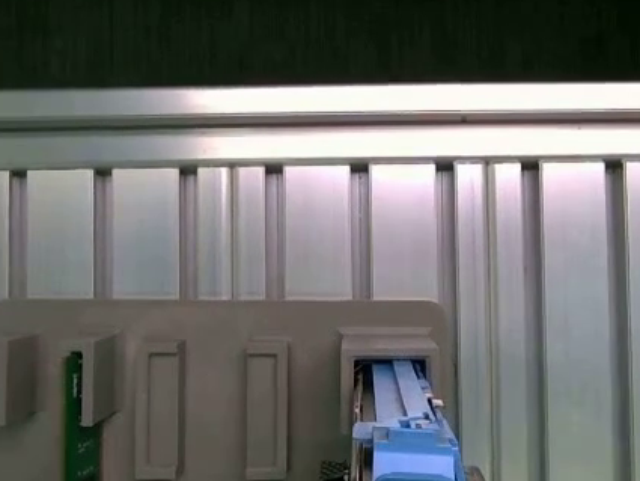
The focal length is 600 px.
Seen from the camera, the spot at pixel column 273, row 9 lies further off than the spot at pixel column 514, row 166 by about 0.828 meters.
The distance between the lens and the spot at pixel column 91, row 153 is 0.283 meters.
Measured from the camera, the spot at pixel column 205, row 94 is 0.280 meters away.
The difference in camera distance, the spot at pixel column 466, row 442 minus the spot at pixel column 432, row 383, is 0.044 meters.
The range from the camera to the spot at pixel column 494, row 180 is 0.273 meters.
